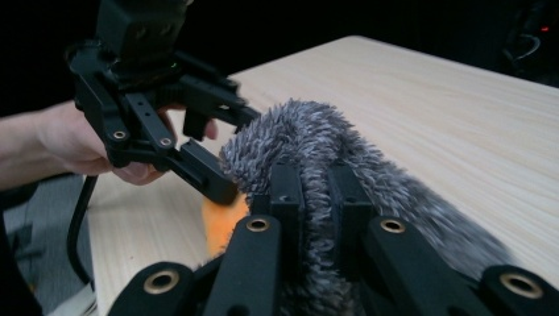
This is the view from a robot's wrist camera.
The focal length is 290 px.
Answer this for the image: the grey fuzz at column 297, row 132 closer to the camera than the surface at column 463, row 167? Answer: Yep.
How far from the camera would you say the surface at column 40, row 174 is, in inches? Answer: 9.5 inches.
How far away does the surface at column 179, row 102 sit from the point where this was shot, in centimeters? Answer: 20.7 centimeters.
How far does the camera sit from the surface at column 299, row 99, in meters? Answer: 0.455 meters.
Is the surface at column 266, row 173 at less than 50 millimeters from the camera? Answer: Nope.
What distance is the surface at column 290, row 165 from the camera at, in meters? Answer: 0.095 meters.
